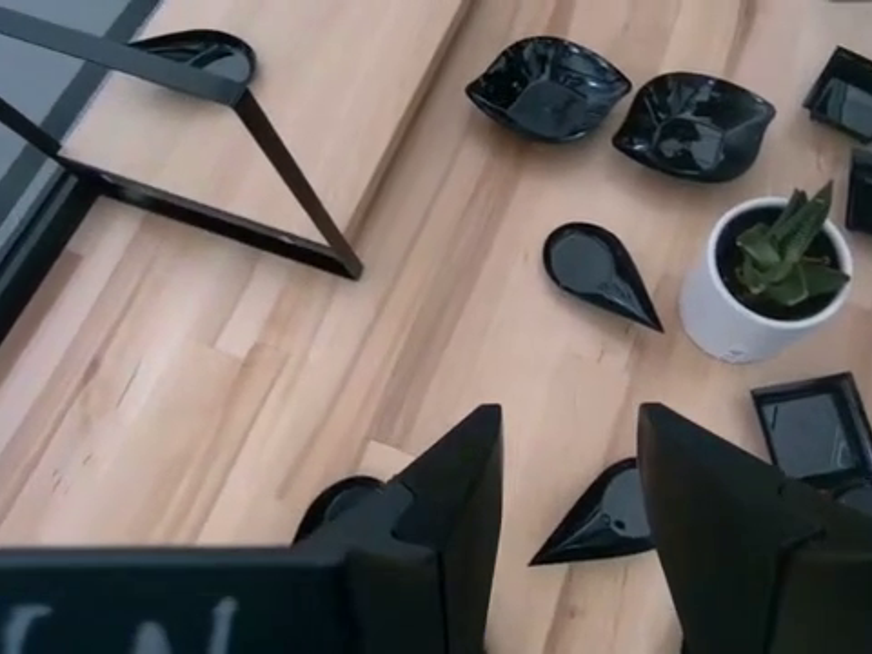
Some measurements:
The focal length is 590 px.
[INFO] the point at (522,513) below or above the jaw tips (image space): Below.
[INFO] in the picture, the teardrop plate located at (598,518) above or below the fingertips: Below.
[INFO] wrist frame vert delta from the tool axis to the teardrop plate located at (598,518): 0.151 m down.
